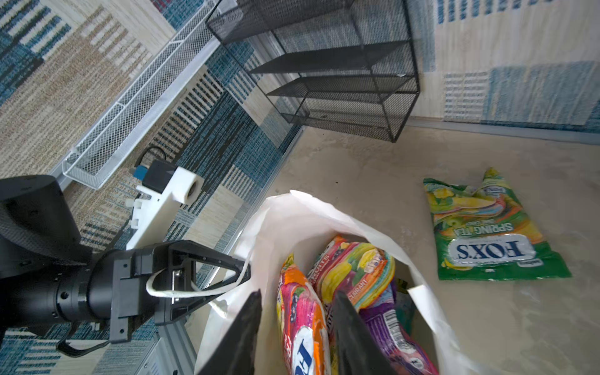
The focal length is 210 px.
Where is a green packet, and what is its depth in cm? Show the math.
Pixel: (490, 242)
Edges: (487, 169), (505, 279)
Apparent size = √((505 - 487)² + (279 - 169)²) = 111 px
Actual size ≈ 16.3 cm
Depth = focal length · actual size / apparent size = 210 · 16.3 / 111 = 30.8 cm
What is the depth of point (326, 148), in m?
0.617
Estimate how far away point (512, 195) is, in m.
0.318
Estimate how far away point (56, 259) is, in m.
0.183
